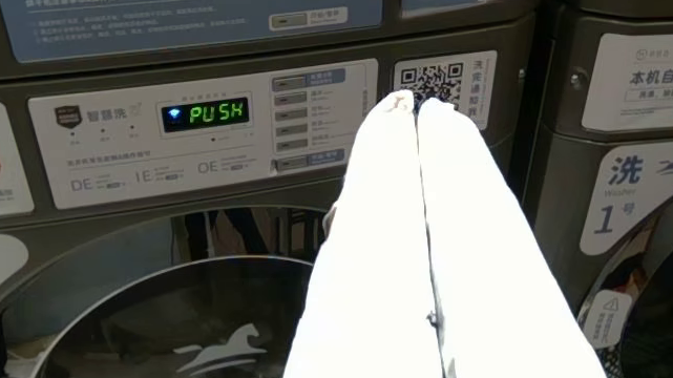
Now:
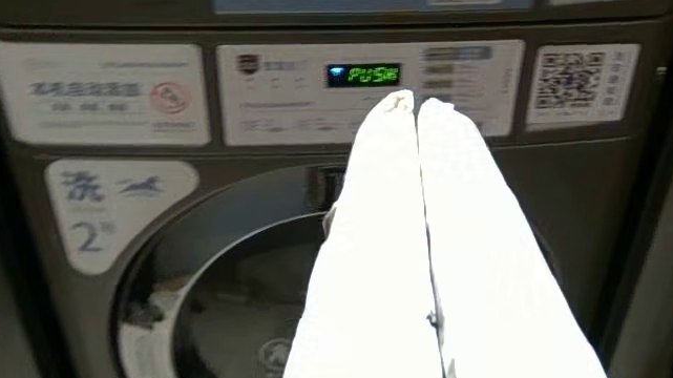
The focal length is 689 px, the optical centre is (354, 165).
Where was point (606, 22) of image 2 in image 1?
[461, 31]
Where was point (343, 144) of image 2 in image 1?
[196, 190]
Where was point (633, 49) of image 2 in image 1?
[491, 56]
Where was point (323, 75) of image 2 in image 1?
[160, 119]
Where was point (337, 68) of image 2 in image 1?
[175, 110]
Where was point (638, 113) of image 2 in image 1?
[503, 120]
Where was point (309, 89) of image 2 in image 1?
[145, 137]
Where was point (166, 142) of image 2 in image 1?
out of view
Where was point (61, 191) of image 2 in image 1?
out of view
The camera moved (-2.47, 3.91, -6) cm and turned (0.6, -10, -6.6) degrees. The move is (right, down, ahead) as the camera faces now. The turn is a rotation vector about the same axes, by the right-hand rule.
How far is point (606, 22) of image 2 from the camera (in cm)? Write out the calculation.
In image 1: (461, 31)
Lens distortion: small
Corrected for the turn = (461, 31) rotated by (-0.6, 10, 6.6) degrees = (604, 53)
Disparity in y = 53 - 22 = 31 px
Pixels from centre = 53 - 165 = -112 px
Depth = (focal length · move down - pixels from centre · move ahead) / disparity = (689 · 3.91 - (-112) · (-6)) / 31 = (2693.99 - 672) / 31 = 2021.99 / 31 = 65.2 cm
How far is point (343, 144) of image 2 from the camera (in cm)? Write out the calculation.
In image 1: (196, 190)
Lens distortion: small
Corrected for the turn = (196, 190) rotated by (-0.6, 10, 6.6) degrees = (316, 185)
Disparity in y = 185 - 144 = 41 px
Pixels from centre = 185 - 165 = 20 px
Depth = (focal length · move down - pixels from centre · move ahead) / disparity = (689 · 3.91 - 20 · (-6)) / 41 = (2693.99 - (-120)) / 41 = 2813.99 / 41 = 68.6 cm
